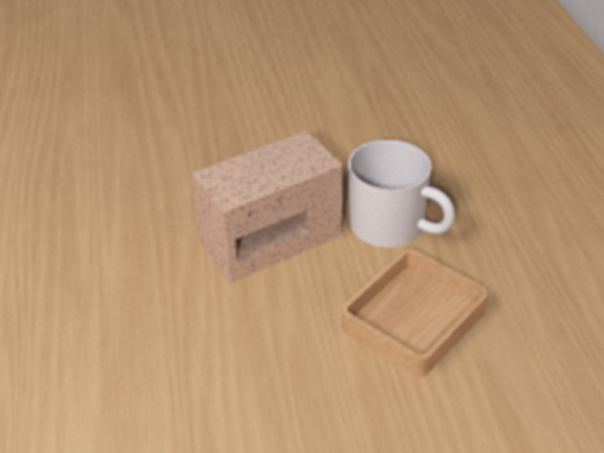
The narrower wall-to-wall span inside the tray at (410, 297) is 3.2 in.
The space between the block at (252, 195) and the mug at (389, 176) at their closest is 0.5 in.
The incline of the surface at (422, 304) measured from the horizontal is 0 degrees.
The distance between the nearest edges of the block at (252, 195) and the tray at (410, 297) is 2.8 in.
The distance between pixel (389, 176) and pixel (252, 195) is 7.0 in.
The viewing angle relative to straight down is 48 degrees.
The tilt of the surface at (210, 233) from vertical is 0 degrees.
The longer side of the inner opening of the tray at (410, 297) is 3.9 in.
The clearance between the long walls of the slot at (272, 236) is 1.2 in.
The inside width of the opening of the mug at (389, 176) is 3.0 in.
